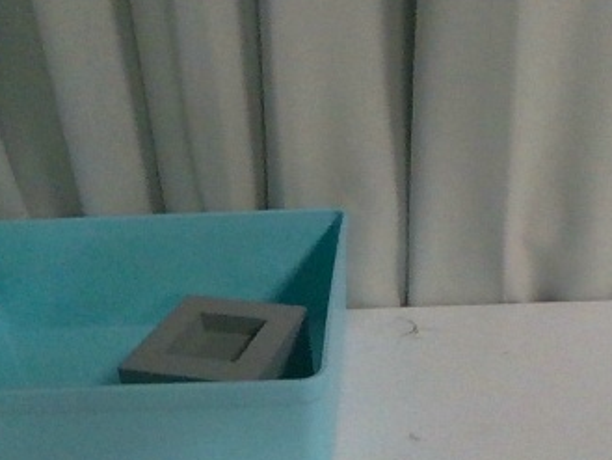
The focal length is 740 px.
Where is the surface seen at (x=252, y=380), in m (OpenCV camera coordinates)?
(-0.028, 0.080, 0.394)

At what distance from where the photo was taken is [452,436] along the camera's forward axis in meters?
0.488

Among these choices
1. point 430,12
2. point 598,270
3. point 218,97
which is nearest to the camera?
point 430,12

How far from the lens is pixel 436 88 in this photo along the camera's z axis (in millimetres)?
546

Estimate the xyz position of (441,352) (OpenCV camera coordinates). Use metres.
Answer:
(0.109, 0.098, 0.579)

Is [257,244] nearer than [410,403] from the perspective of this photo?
No

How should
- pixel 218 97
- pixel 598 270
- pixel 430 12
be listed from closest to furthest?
pixel 430 12
pixel 218 97
pixel 598 270

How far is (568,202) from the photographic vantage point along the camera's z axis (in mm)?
598

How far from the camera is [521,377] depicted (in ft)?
1.776

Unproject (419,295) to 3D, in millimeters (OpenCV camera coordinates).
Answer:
(100, 58, 647)

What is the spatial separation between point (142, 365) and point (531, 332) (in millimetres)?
319

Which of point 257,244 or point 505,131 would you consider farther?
point 257,244

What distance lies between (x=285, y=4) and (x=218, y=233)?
0.600 ft

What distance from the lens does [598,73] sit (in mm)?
549

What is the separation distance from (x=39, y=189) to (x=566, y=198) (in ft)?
1.428

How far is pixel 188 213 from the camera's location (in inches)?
23.86

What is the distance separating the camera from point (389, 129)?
0.582 meters

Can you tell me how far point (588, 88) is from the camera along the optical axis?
1.820 feet

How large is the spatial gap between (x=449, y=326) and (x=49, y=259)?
335 mm

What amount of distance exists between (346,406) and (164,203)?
0.228 m

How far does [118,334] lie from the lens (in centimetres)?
64.8

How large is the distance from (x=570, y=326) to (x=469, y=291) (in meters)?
0.091

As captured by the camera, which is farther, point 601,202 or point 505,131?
point 601,202
